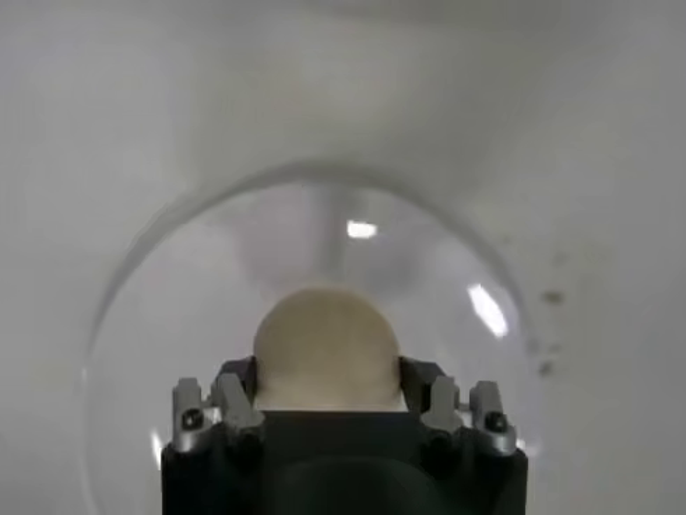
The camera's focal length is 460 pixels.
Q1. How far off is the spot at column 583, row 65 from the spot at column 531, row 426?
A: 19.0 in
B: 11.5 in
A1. B

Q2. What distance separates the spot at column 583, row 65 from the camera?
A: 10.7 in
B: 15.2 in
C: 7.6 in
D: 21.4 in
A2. B

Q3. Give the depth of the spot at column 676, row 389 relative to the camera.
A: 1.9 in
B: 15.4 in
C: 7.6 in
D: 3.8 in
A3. B

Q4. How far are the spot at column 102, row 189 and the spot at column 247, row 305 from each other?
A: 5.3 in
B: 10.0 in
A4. A

